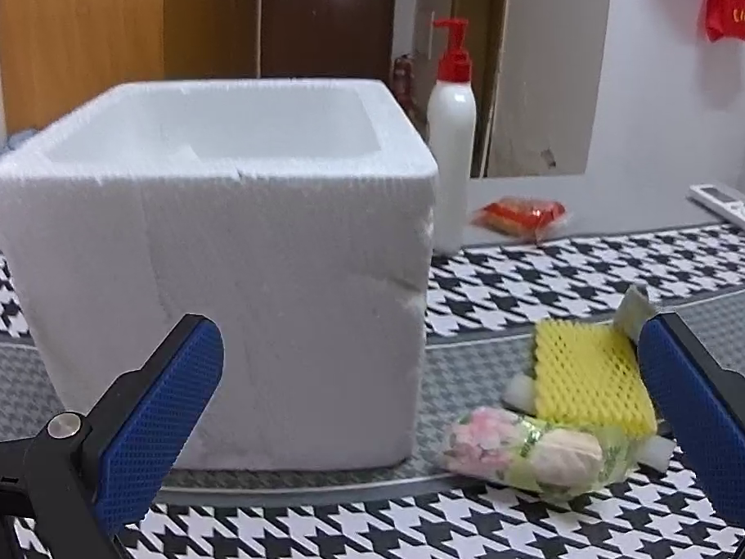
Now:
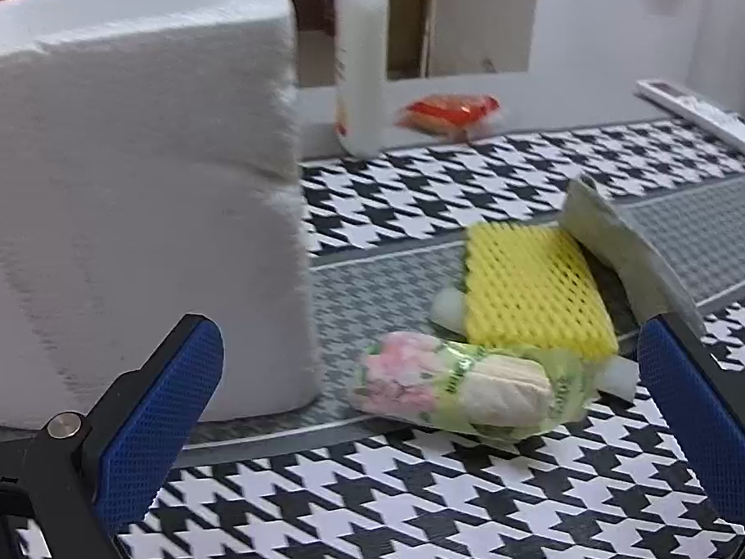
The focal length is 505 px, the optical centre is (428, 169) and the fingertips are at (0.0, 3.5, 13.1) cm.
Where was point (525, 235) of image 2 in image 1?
[585, 331]
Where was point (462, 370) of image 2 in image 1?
[533, 439]
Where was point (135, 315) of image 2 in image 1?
[282, 391]
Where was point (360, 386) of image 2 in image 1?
[448, 449]
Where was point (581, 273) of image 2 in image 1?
[630, 365]
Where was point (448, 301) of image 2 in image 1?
[519, 385]
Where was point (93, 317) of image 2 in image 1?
[243, 386]
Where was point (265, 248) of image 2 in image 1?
[397, 340]
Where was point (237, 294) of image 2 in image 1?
[365, 373]
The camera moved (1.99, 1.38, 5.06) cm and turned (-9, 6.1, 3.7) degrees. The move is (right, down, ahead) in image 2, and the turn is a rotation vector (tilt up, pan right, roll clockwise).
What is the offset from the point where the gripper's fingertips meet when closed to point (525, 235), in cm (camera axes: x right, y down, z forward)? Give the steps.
In image 1: (585, 331)
Lens distortion: too large to triangulate
Depth by eye ≈ 28.7 cm
Right of the camera = (x − centre x) × depth / focal length = (525 − 428) × 28.7 / 505 = 5.5 cm
Down from the camera = (y − centre y) × depth / focal length = (235 − 169) × 28.7 / 505 = 3.8 cm
Offset = (right, down, depth) − fingertips = (5.5, 3.8, 28.7) − (0.0, 3.5, 13.1) = (5.5, 0.3, 15.6) cm
Between the fingers? no
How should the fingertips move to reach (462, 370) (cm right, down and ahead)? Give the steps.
In image 1: (533, 439)
Lens distortion: too large to triangulate
Depth by eye ≈ 17.5 cm
Right of the camera ≈ 1.2 cm
Down from the camera ≈ 7.4 cm
Offset = (right, down, depth) − fingertips = (1.2, 7.4, 17.5) − (0.0, 3.5, 13.1) = (1.2, 3.9, 4.4) cm
Between the fingers? no
